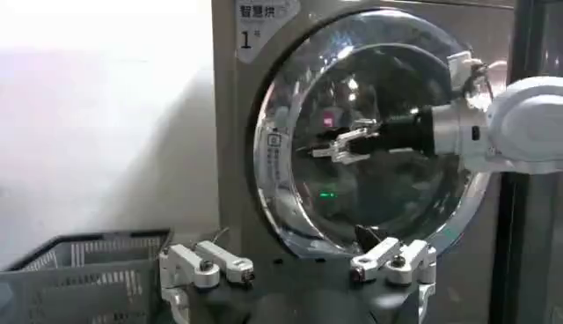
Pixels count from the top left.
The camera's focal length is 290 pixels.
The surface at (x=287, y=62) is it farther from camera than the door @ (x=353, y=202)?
nope
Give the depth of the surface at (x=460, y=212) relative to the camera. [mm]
603 mm
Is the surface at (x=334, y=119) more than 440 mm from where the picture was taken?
yep
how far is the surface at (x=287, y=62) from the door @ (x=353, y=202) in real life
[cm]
32.2 cm
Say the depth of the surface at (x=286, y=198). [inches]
21.0 in
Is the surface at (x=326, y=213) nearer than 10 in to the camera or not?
nope
